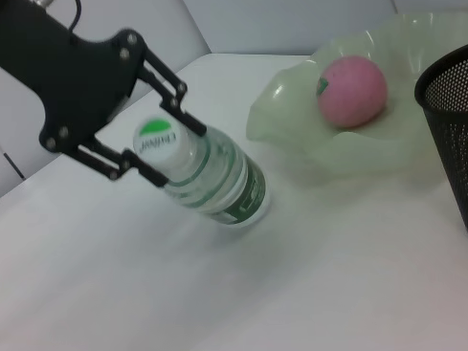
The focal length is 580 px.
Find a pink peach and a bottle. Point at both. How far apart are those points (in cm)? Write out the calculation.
Pink peach: at (351, 92), depth ≈ 51.2 cm
Bottle: at (225, 185), depth ≈ 44.0 cm
Difference across the image ≈ 13.6 cm
Depth difference = 51.2 − 44.0 = 7.2 cm
Total distance = √(difference across the image² + depth difference²) = √(13.6² + 7.2²) = 15.4 cm
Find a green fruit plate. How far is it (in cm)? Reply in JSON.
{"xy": [421, 41], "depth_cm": 54.1}
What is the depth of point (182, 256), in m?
0.498
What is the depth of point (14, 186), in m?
0.888
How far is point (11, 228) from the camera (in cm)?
72.9
